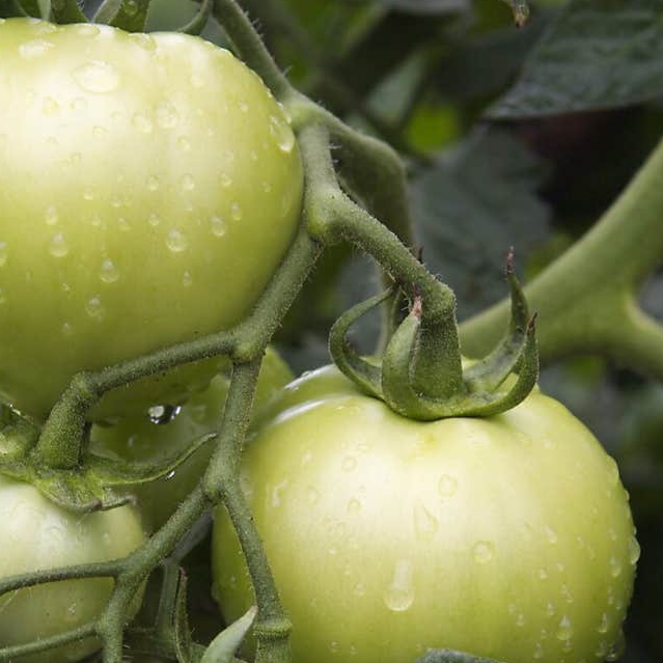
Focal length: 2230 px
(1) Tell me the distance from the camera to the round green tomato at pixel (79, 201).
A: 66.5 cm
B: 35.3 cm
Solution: B
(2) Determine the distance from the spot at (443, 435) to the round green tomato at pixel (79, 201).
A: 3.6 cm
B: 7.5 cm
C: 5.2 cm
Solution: B
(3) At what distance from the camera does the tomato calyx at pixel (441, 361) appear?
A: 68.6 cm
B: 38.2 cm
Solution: B
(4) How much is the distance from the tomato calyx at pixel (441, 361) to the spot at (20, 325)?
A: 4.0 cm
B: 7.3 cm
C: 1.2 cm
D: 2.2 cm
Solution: B
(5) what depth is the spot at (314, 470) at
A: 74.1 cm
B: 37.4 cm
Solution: B
